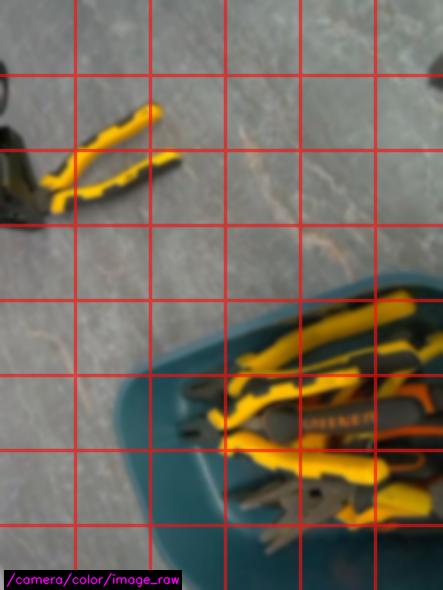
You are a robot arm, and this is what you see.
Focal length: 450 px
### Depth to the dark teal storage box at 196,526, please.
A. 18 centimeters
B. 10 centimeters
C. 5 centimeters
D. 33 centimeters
D.

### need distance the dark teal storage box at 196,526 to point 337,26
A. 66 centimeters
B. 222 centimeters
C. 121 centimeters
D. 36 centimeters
D.

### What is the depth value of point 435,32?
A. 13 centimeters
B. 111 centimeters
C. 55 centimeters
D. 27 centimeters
D.

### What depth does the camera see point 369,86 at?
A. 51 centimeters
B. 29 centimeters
B.

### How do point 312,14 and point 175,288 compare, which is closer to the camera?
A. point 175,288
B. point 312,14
B.

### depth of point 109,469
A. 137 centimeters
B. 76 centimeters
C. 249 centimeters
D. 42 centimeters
D.

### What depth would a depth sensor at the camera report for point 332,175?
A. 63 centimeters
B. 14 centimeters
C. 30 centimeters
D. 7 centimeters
C.

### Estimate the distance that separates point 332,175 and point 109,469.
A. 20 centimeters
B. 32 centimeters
B.

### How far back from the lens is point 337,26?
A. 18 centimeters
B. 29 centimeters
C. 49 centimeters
B.

